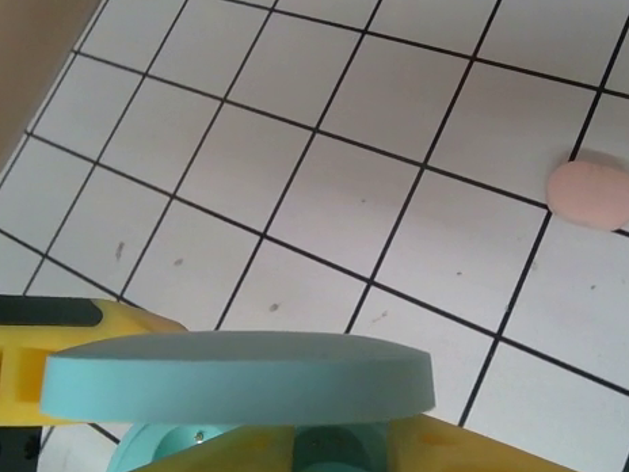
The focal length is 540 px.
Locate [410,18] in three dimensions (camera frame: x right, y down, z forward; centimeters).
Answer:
(8.3, -18.8, 46.1)

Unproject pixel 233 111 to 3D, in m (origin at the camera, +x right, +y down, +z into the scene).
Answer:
(-0.073, -0.113, 0.490)

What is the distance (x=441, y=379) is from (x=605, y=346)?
0.109 metres

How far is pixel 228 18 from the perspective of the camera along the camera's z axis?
1.724ft

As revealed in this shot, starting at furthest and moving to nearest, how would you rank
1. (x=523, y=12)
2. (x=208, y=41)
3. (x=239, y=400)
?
(x=208, y=41), (x=523, y=12), (x=239, y=400)

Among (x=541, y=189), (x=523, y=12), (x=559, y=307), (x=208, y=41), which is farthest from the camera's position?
(x=208, y=41)

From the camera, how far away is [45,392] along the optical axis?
0.073 metres

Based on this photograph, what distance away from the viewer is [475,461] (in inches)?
2.75

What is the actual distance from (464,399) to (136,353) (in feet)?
1.079

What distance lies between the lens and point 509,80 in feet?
1.366

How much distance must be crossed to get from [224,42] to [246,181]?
0.150 meters

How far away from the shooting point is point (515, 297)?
1.210 ft

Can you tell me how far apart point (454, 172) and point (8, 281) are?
1.391 ft

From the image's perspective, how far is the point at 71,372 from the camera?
0.070m

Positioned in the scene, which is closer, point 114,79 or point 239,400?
point 239,400

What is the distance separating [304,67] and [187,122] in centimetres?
12.0

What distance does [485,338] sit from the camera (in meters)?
0.367

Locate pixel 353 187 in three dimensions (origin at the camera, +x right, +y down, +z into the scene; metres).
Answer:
(0.031, -0.039, 0.432)

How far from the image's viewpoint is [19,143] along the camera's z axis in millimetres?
567

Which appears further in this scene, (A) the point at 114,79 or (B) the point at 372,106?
(A) the point at 114,79

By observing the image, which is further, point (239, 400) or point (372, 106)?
point (372, 106)

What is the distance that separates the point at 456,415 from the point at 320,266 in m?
0.148

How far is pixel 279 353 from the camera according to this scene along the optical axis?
7.2 cm
